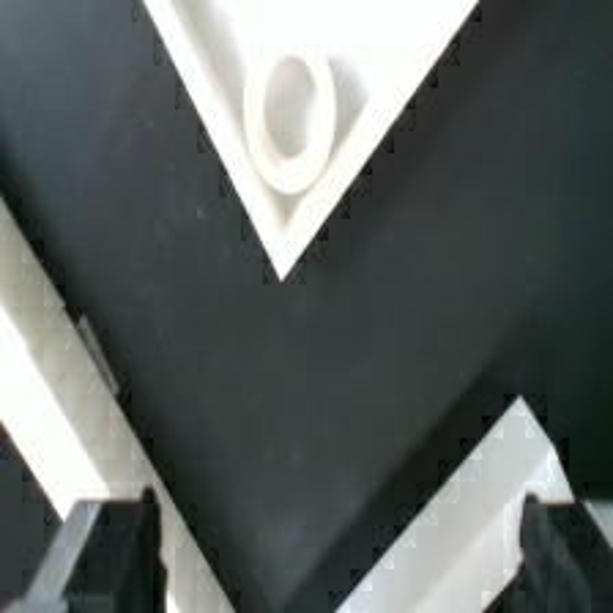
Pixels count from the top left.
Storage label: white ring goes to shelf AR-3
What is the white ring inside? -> The white ring is inside a white tray-like piece with raised edges.
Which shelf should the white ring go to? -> The white ring should go to shelf AR-3.
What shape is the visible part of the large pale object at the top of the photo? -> It looks like a triangle pointing downwards.
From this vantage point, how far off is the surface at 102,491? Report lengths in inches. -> 6.9
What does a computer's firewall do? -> Filters network traffic
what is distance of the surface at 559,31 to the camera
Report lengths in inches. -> 7.0
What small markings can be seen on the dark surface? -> A few faint pale specks
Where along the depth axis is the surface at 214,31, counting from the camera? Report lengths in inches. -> 6.8
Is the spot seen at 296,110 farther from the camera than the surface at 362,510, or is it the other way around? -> surface at 362,510
